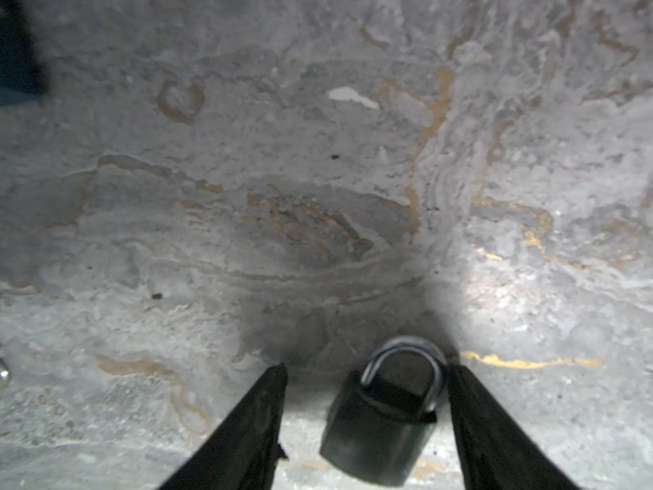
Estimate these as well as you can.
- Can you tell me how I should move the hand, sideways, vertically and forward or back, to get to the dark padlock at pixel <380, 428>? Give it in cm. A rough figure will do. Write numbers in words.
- Right by zero centimetres, down by zero centimetres, back by one centimetre
